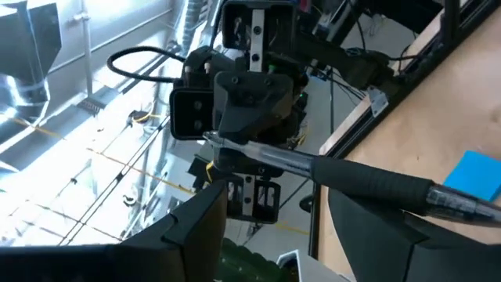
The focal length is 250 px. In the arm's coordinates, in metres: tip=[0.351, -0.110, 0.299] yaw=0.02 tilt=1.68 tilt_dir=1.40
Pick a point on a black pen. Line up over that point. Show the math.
Black pen: pixel (376, 184)
Going straight down, the gripper lands: below the picture
Error right in the picture: about 0.022 m
Error up in the picture: about -0.026 m (measured parallel to the ground, though from here the point appears above the landing spot)
Picture right, in the arm's axes = (cos(yaw), sin(yaw)) = (cos(0.02), sin(0.02)) = (1.000, 0.020)
Picture up, in the arm's axes = (-sin(yaw), cos(yaw)) = (-0.020, 1.000)
Move = error right * picture right + error up * picture up = 0.022 * (1.000, 0.020) + (-0.026) * (-0.020, 1.000) = (0.023, -0.026) m
New position = tip + move = (0.351, -0.110) + (0.023, -0.026) = (0.374, -0.136) m
Length of the move = sqrt(0.023^2 + (-0.026)^2) = 0.035 m
Lined up to begin with (within 0.02 m)? 0.035 >= 0.02, so no
